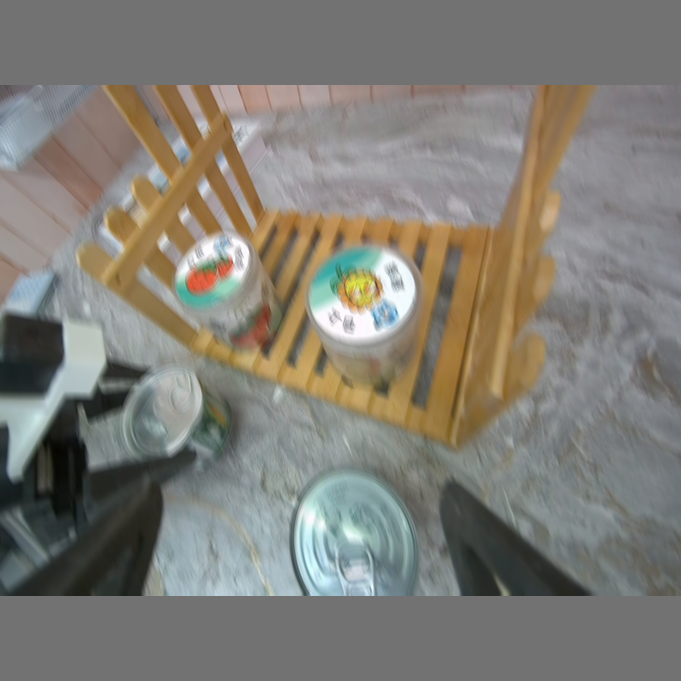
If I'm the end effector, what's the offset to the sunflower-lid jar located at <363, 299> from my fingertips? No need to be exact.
43 mm right, 10 mm up, 134 mm forward
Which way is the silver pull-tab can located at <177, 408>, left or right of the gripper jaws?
left
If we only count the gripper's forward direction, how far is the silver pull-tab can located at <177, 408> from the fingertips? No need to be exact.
128 mm
